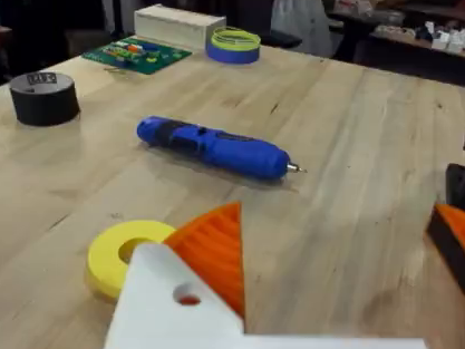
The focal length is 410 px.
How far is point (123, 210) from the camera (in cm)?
43.9
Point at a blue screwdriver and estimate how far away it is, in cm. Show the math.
Pixel: (245, 155)
Endpoints: (216, 166), (225, 133)
Apparent size = sqrt((225 - 216)**2 + (166 - 133)**2) = 34 px
True size ~ 4.1 cm
Distance from the camera = focal length * true size / apparent size = 410 * 4.1 / 34 = 49.4 cm
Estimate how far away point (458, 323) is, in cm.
35.6
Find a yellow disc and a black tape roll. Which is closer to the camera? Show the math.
Yellow disc: at (112, 248), depth ~ 36.9 cm
Black tape roll: at (45, 99), depth ~ 55.1 cm
Depths: 36.9 < 55.1
Closer to the camera: yellow disc
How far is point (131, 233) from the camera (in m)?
0.386
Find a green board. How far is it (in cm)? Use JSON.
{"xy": [158, 56], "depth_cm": 83.4}
